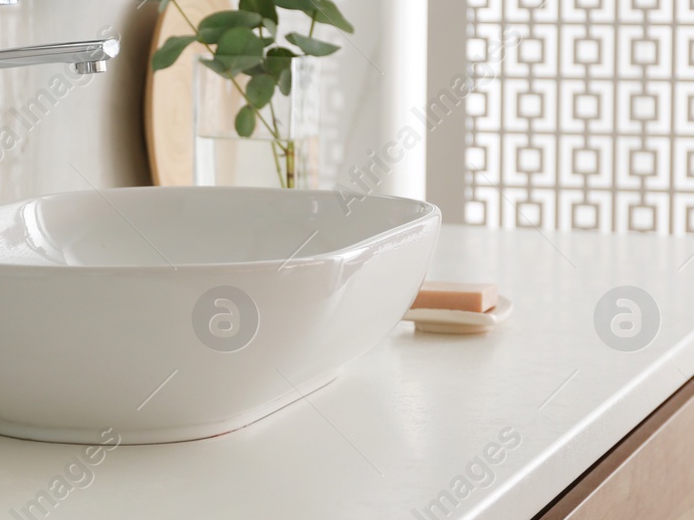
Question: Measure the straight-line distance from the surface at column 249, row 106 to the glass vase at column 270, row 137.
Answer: 0.04 m

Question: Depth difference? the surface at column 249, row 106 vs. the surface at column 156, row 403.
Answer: 0.73 m

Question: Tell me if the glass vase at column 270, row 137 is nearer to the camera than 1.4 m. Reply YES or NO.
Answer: NO

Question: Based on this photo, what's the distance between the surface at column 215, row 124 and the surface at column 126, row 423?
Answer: 0.78 m

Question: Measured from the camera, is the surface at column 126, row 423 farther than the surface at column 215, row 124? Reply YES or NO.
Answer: NO

